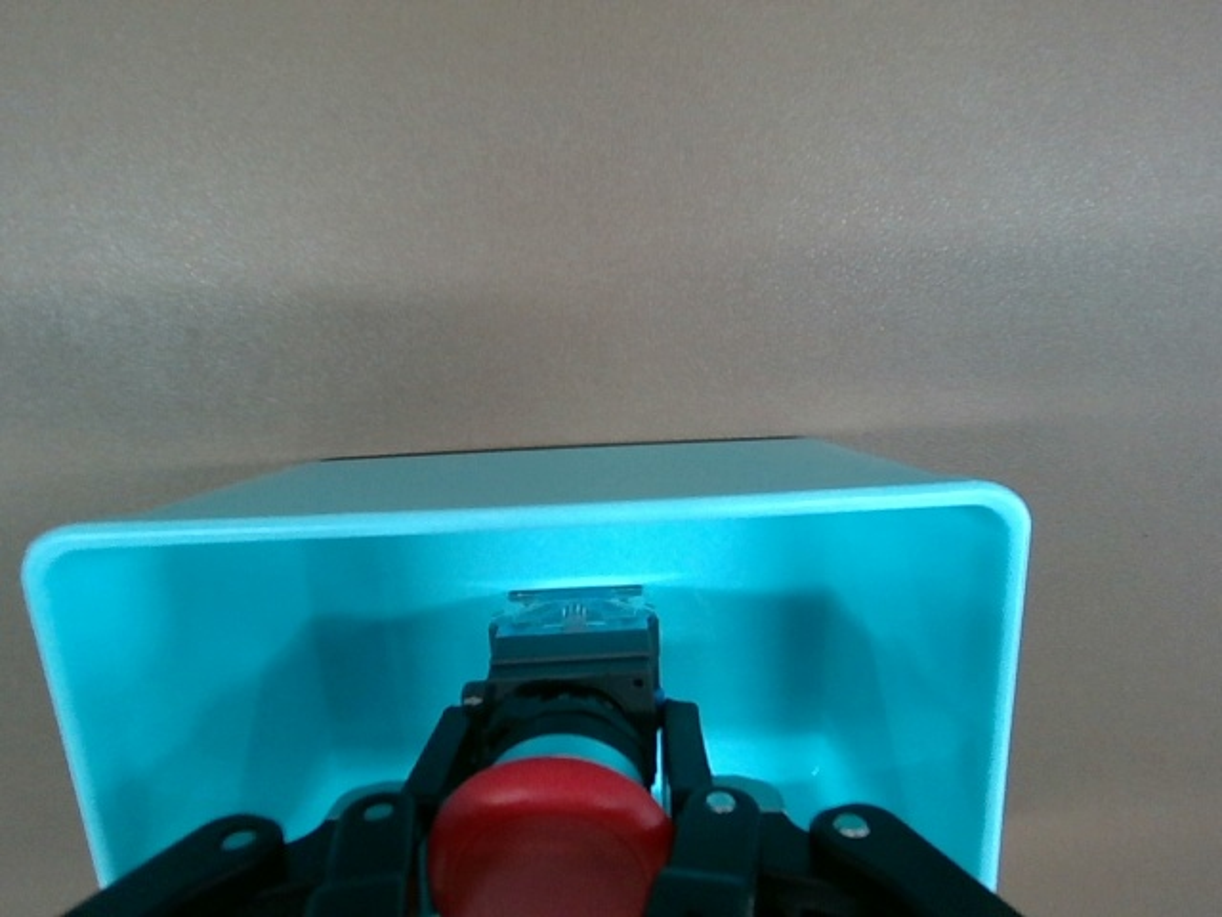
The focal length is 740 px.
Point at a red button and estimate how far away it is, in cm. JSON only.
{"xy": [550, 841], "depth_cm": 10.7}
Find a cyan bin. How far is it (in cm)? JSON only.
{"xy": [537, 516], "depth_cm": 13.0}
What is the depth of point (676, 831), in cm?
10.9
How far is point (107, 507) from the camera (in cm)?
17.8
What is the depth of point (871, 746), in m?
0.173
